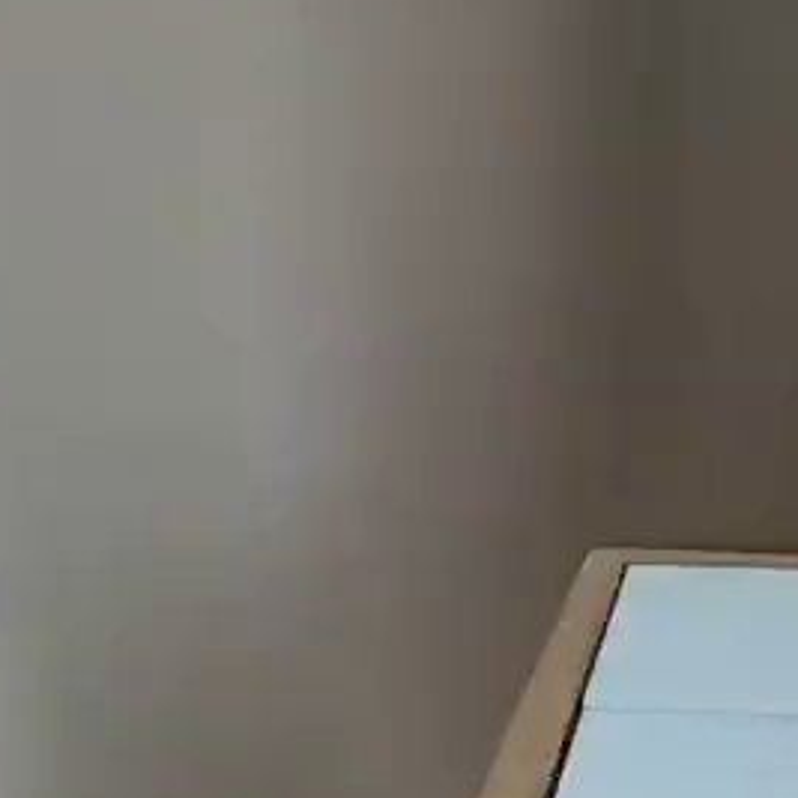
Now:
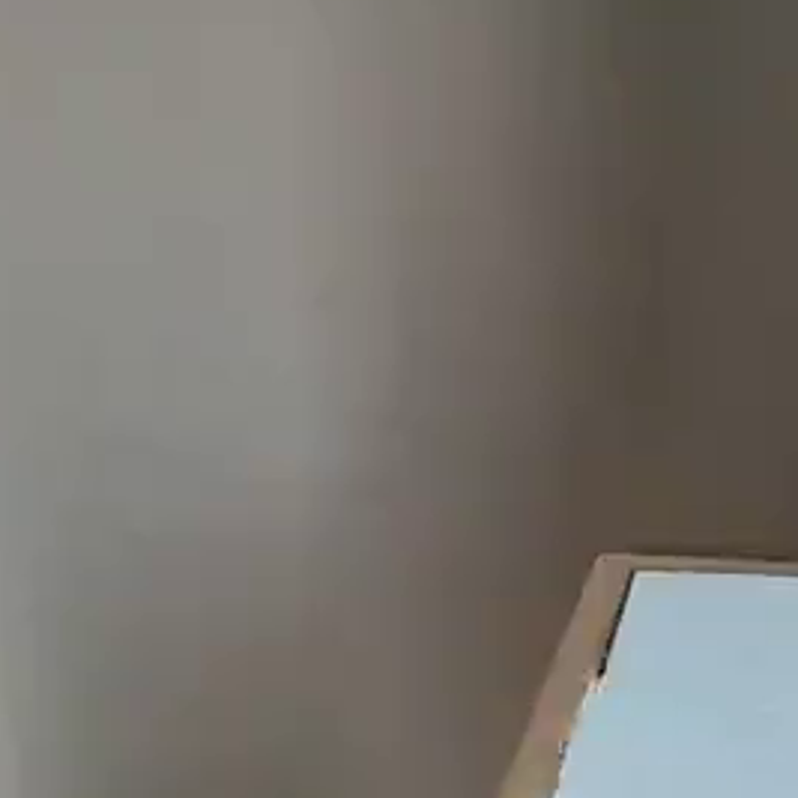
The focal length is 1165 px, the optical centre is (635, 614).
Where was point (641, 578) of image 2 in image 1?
[634, 573]
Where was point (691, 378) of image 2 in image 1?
[693, 359]
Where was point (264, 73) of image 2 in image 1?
[242, 44]
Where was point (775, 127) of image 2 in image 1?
[778, 92]
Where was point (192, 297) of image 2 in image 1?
[172, 281]
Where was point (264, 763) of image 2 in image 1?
[254, 766]
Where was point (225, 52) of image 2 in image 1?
[201, 23]
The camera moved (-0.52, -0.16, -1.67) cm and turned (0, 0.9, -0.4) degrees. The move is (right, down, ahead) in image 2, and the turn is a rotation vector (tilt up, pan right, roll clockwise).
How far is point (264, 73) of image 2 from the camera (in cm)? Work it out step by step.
In image 1: (242, 44)
Lens distortion: small
Corrected for the turn = (242, 44) rotated by (0, -0.9, 0.4) degrees = (226, 38)
Disparity in x = 226 - 264 = -38 px
Pixels from centre = 226 - 635 = -409 px
Depth = (focal length * move right - pixels from centre * move ahead) / disparity = (1165 * (-0.52) - (-409) * (-1.67)) / (-38) = (-605.8 - 683.03) / (-38) = -1288.83 / (-38) = 33.9 cm
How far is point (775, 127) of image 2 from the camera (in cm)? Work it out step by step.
In image 1: (778, 92)
Lens distortion: small
Corrected for the turn = (778, 92) rotated by (0, -0.9, 0.4) degrees = (763, 94)
Disparity in y = 94 - 127 = -33 px
Pixels from centre = 94 - 614 = -520 px
Depth = (focal length * move down - pixels from centre * move ahead) / disparity = (1165 * (-0.16) - (-520) * (-1.67)) / (-33) = (-186.4 - 868.4) / (-33) = -1054.8 / (-33) = 32.0 cm
